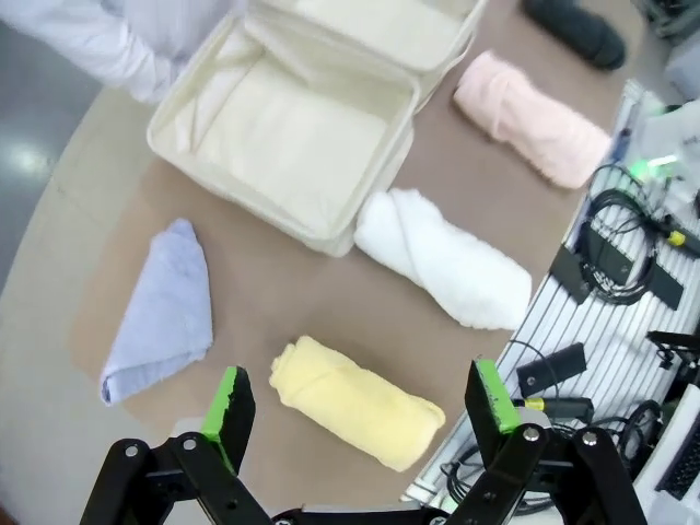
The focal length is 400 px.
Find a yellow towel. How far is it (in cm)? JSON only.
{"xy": [350, 408], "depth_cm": 47.1}
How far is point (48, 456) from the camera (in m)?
1.392
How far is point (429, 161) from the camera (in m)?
0.544
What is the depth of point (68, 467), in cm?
139.0
